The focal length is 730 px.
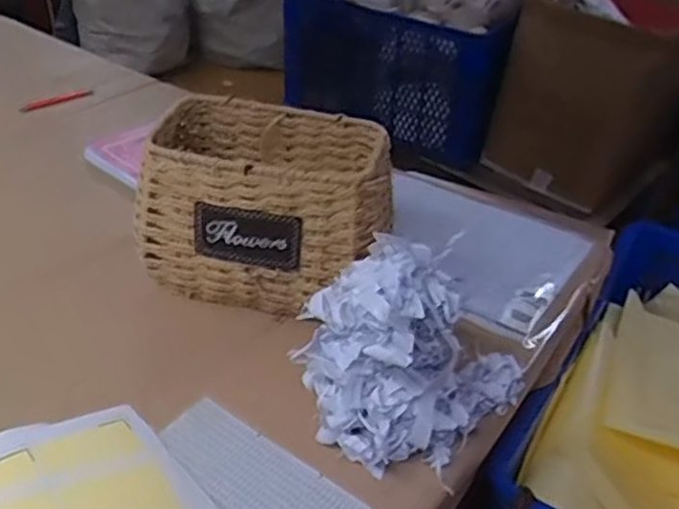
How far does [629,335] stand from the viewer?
0.960m

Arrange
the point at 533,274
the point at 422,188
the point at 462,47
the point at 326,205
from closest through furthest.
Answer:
the point at 326,205, the point at 533,274, the point at 422,188, the point at 462,47

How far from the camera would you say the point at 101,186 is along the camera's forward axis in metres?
0.969

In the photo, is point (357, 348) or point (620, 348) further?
point (620, 348)

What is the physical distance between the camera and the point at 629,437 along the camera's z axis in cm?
81.7

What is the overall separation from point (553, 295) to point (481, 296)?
0.288 feet

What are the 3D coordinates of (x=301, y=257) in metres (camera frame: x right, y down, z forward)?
(-0.036, 0.003, 0.704)

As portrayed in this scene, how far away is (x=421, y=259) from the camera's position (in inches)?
23.16

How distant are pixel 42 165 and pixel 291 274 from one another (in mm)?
484

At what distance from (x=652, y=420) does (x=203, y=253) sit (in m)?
0.526

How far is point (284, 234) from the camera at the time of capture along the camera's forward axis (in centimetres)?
69.4

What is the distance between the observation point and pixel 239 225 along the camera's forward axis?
0.697 meters

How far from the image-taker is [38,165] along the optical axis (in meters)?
0.998

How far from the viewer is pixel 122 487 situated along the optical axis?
0.551 metres

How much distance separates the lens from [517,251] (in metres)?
0.873

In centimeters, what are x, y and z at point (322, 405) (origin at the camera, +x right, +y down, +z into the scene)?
(-1.5, 13.0, 63.2)

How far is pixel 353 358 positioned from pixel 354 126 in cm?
28.2

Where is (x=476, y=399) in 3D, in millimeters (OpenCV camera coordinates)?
(120, 128, 650)

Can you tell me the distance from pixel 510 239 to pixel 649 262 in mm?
367

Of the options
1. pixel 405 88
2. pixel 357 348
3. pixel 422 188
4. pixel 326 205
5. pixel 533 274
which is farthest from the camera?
pixel 405 88

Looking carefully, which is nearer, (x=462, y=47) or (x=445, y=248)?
(x=445, y=248)

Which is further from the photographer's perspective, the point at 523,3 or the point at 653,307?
the point at 523,3

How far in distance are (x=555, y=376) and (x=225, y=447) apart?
39.6 cm
